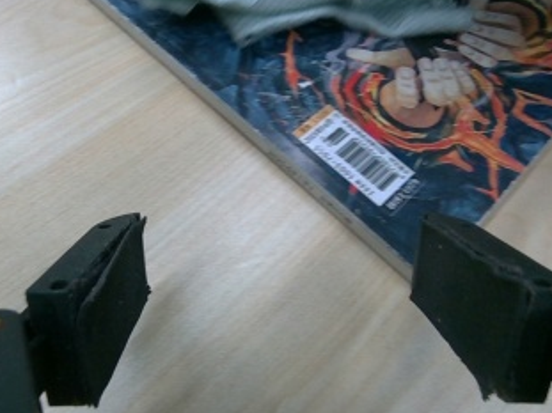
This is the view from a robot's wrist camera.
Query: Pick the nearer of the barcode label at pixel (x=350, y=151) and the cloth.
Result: barcode label
